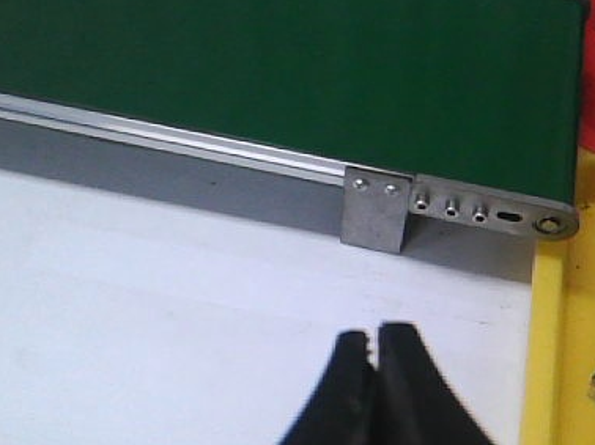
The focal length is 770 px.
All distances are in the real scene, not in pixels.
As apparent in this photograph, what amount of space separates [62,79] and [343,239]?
0.167 meters

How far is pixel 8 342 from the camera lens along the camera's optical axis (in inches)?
15.81

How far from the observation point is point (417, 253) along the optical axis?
425 mm

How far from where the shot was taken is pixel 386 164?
37.1 cm

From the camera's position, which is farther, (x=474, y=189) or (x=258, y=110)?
(x=258, y=110)

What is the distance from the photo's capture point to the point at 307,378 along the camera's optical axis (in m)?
0.388

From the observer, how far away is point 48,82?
15.69 inches

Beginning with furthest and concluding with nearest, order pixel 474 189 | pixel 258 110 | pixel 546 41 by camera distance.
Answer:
pixel 546 41
pixel 258 110
pixel 474 189

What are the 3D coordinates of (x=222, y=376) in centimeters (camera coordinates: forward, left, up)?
(38.9, 3.6, -7.5)

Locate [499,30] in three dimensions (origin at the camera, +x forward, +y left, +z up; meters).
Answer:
(0.418, -0.112, 0.107)

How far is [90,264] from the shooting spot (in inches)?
16.71

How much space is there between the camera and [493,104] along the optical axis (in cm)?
39.0

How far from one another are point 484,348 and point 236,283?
5.23 inches

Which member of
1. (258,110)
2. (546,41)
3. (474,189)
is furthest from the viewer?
(546,41)

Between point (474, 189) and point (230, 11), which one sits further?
point (230, 11)

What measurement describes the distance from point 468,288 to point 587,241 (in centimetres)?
7.7

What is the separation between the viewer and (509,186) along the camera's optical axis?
36.2 cm

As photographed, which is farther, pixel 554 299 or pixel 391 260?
pixel 391 260

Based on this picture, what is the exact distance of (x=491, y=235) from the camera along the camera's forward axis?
1.412ft

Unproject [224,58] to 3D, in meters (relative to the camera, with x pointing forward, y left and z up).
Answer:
(0.407, 0.038, 0.086)

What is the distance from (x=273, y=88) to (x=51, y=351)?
16.9 centimetres

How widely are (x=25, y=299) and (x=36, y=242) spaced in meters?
0.034

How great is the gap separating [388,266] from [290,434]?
34.0 cm
